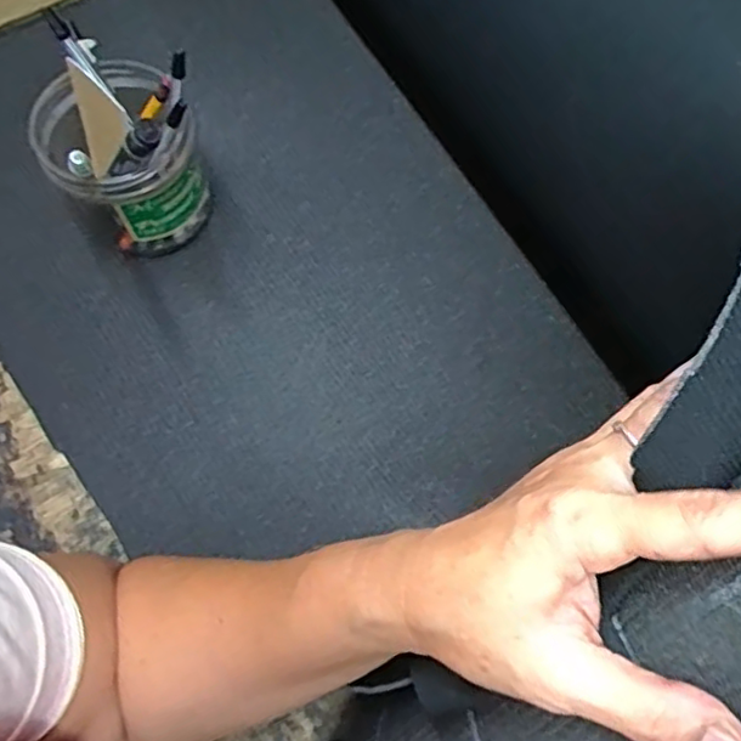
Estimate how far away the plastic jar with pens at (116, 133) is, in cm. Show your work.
Opposite edges: (51, 12), (183, 245)
Physical span ≈ 16.7 cm
Apparent span = sqrt((183 - 51)^2 + (245 - 12)^2) = 268 px
Focal length ≈ 720 px
Depth = focal length * physical span / apparent span = 720 * 16.7 / 268 = 44.9 cm
